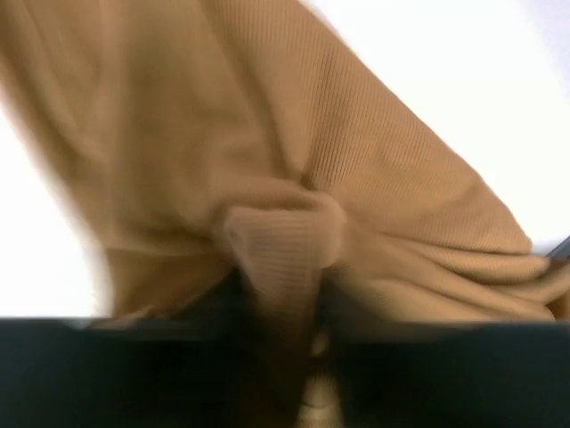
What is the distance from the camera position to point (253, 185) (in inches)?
5.10

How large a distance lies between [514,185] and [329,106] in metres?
0.10

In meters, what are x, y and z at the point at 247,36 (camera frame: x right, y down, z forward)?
(-0.014, -0.063, 0.121)

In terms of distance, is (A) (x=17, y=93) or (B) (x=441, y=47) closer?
(A) (x=17, y=93)

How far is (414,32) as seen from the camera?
0.14m

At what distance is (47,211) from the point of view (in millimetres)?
136

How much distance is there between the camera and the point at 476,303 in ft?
0.54

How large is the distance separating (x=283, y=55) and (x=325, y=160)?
41 mm

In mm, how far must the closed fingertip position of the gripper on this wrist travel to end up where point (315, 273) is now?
39

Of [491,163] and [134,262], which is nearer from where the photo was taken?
[134,262]

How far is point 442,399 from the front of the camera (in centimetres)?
3.0

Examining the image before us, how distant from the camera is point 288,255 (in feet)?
0.35

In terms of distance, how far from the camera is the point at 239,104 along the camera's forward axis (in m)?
0.13

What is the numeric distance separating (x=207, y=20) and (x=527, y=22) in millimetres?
133

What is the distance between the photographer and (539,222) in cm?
17.5

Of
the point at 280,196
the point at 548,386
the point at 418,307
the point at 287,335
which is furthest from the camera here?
the point at 418,307

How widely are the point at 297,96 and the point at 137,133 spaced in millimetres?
60

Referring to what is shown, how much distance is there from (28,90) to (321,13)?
10.7cm

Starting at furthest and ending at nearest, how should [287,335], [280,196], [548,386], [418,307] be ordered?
[418,307] > [280,196] > [287,335] > [548,386]

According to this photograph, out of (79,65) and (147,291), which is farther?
(147,291)

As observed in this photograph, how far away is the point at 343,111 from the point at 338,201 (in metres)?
0.04

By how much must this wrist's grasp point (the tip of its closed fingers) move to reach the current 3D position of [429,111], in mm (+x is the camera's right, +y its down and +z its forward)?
(64, -65, 1)

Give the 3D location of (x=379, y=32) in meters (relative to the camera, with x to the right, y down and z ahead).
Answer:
(0.037, -0.074, 0.138)

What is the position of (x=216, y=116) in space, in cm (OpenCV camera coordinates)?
(-2.6, -3.7, 12.8)

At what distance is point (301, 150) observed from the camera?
13.4 cm

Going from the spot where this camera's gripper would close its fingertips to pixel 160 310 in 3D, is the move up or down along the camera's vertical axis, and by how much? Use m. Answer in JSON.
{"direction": "down", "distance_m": 0.019}

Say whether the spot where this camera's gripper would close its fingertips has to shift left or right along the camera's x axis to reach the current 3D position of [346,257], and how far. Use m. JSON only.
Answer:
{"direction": "right", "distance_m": 0.027}
